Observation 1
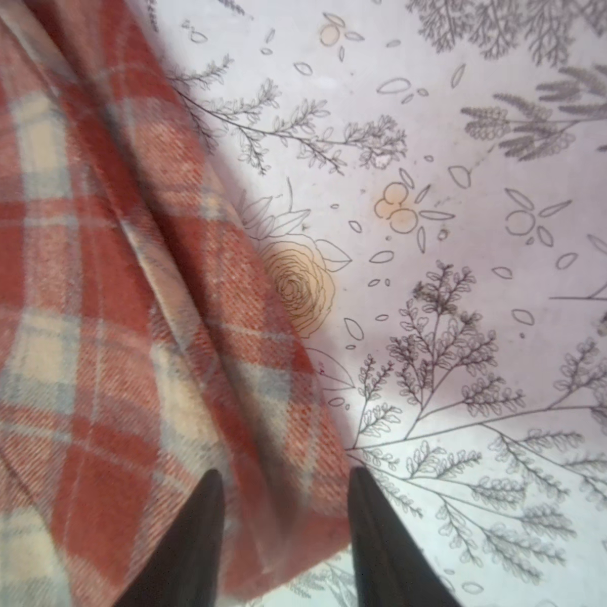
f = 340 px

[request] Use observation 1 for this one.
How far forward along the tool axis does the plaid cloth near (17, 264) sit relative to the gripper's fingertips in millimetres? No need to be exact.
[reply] 86 mm
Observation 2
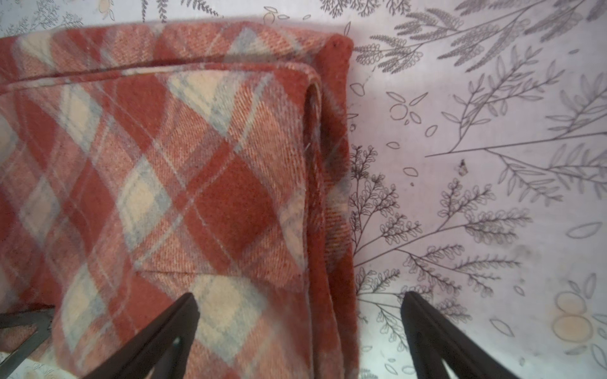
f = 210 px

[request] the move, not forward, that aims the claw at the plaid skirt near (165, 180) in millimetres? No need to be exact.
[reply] 82 mm left, then 30 mm up
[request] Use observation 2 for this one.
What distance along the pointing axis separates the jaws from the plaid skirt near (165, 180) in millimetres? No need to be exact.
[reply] 58 mm
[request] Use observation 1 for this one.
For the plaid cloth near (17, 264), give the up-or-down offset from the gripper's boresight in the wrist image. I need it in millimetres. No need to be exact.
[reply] 29 mm up
